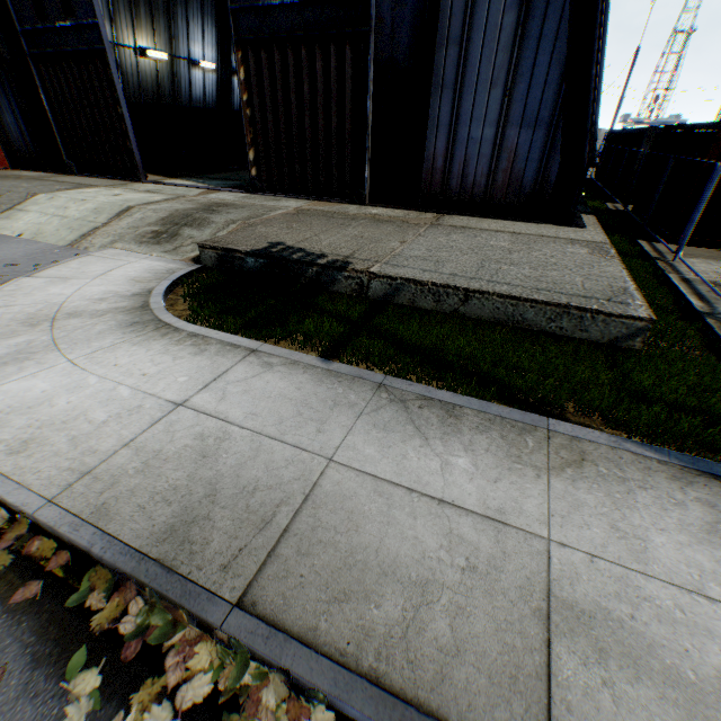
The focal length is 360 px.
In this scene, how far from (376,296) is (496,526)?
14.9ft

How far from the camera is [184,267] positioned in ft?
25.6

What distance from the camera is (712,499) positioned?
122 inches

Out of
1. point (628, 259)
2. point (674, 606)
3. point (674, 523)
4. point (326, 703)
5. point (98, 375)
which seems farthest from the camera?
point (628, 259)

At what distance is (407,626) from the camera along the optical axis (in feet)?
7.39

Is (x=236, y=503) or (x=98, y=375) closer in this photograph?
(x=236, y=503)

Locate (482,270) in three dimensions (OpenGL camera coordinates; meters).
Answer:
(2.22, 1.63, -6.56)

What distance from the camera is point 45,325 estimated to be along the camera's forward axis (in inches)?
215

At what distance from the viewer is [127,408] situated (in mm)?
3916

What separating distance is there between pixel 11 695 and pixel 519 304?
252 inches

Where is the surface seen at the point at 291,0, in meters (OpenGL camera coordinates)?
(-1.92, 9.99, -10.01)

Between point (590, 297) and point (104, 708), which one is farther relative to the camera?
point (590, 297)

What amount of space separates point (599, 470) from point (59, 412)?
17.9ft

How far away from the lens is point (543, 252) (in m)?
7.66

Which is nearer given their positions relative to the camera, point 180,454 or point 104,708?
point 104,708

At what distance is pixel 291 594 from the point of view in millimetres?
2395

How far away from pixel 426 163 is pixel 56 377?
34.7 ft

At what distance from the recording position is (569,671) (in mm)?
2084

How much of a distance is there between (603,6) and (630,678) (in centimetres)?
1153

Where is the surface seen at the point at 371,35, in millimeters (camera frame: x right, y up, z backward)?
(287, 8713, -9664)

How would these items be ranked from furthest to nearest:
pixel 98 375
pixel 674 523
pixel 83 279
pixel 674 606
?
pixel 83 279, pixel 98 375, pixel 674 523, pixel 674 606

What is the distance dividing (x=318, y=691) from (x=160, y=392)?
10.9ft

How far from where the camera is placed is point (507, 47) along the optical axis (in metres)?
8.88
